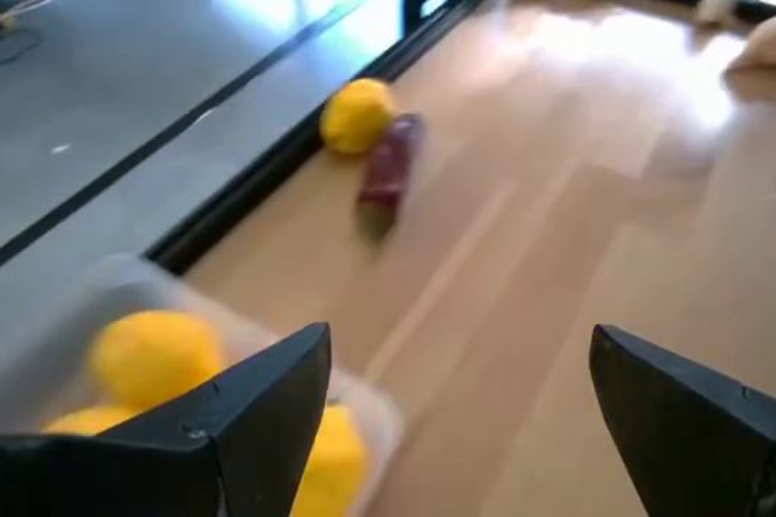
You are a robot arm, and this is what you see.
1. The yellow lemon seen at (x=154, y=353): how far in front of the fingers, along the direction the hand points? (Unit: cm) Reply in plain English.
That'd be 10.3 centimetres.
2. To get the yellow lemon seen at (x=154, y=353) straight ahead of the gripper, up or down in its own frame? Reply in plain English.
It's down in the gripper's frame.
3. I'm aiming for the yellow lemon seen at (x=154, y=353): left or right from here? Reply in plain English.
I'm going with left.
